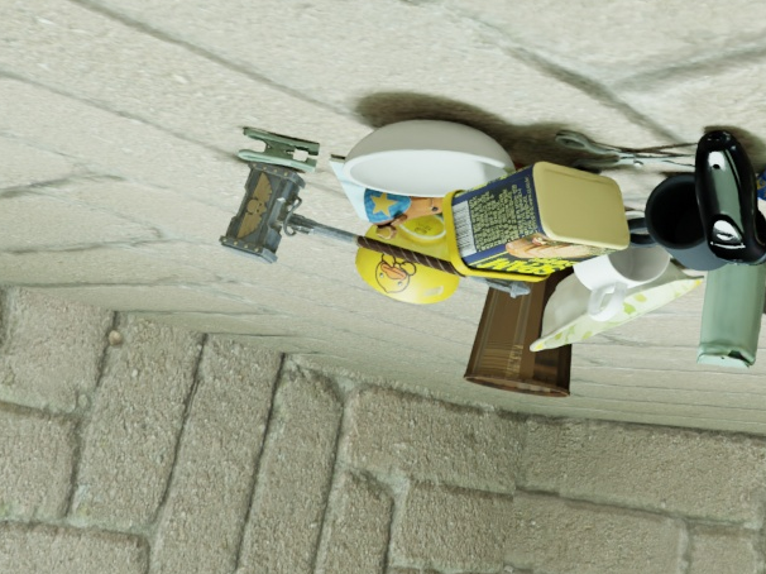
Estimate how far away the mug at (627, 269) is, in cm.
120.0
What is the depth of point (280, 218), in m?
1.18
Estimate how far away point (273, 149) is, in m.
1.11
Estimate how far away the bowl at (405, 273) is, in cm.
126.5
